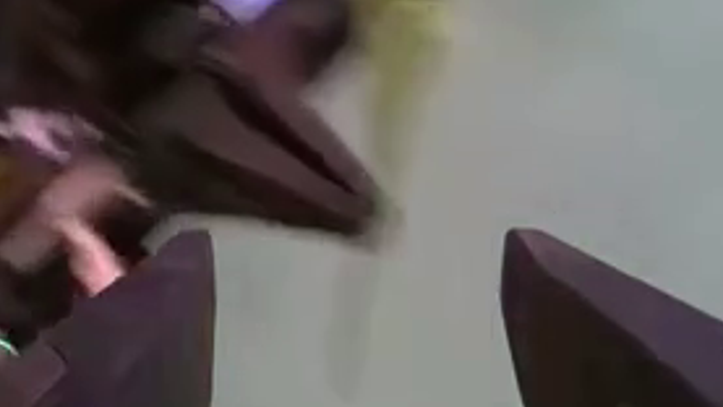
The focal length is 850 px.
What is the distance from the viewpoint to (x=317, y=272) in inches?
20.41

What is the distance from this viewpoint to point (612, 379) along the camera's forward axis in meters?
0.08

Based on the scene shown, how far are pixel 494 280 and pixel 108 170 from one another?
0.22 m

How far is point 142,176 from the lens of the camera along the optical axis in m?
0.26

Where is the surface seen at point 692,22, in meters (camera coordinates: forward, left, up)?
(0.391, -0.150, 0.083)

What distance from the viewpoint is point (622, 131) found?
397mm

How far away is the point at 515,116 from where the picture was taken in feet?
1.48

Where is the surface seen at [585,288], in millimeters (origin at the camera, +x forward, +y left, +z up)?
(90, -23, -8)

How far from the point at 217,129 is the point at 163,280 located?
16.4 cm

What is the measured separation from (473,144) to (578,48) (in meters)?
0.07

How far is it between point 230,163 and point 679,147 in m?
0.21

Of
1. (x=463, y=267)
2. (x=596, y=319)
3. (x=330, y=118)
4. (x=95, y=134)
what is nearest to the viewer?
(x=596, y=319)

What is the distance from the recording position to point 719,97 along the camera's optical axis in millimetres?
368

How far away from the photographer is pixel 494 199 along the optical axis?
0.44 m

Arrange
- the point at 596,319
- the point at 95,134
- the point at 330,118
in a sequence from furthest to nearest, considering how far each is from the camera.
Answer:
the point at 330,118 > the point at 95,134 > the point at 596,319

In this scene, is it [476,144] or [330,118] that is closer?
[476,144]

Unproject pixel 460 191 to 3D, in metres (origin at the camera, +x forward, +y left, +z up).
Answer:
(0.458, -0.052, 0.007)

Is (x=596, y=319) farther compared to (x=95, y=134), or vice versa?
(x=95, y=134)

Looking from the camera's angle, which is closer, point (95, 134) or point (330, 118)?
point (95, 134)

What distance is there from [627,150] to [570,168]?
30mm

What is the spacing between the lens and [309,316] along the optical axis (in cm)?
50.7

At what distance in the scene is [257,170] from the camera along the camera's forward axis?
0.814ft

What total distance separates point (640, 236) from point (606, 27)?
4.62 inches
